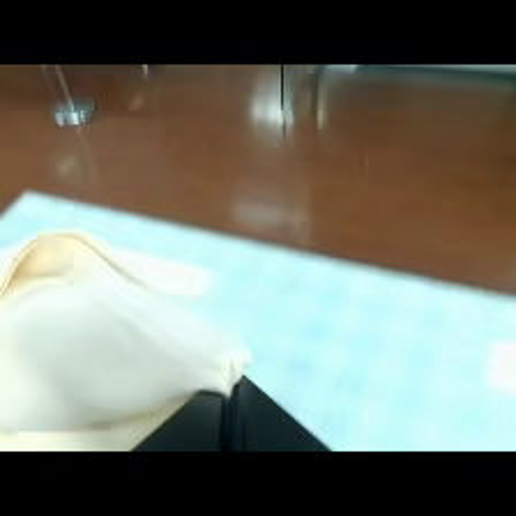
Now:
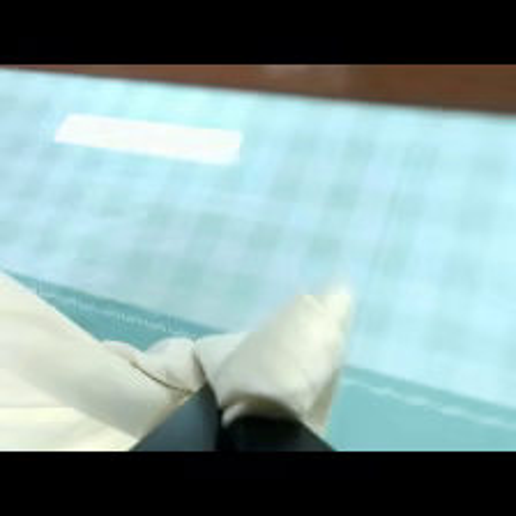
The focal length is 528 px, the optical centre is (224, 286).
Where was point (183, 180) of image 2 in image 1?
[186, 295]
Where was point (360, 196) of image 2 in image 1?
[333, 324]
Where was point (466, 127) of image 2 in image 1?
[416, 281]
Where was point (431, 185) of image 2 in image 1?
[389, 322]
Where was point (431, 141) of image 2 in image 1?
[390, 288]
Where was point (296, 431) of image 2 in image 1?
on the gripper
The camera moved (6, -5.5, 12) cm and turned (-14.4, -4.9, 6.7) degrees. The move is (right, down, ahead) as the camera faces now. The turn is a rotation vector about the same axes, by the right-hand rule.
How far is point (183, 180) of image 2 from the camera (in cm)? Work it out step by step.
In image 1: (186, 295)
Lens distortion: small
With the camera's turn undone = (186, 295) rotated by (14.4, 4.9, -6.7) degrees = (224, 162)
Parallax in x = 224 - 183 = 41 px
Pixels from centre = 224 - 224 = 0 px
Depth = (focal length · move right - pixels from centre · move ahead) / parallax = (528 · 6 - 0 · 12) / 41 = (3168 - 0) / 41 = 3168 / 41 = 77.3 cm
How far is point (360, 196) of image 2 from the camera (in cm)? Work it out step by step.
In image 1: (333, 324)
Lens distortion: small
With the camera's turn undone = (333, 324) rotated by (14.4, 4.9, -6.7) degrees = (379, 173)
Parallax in y = 173 - 196 = -23 px
Pixels from centre = 173 - 286 = -113 px
Depth = (focal length · move down - pixels from centre · move ahead) / parallax = (528 · (-5.5) - (-113) · 12) / (-23) = (-2904 - (-1356)) / (-23) = -1548 / (-23) = 67.3 cm
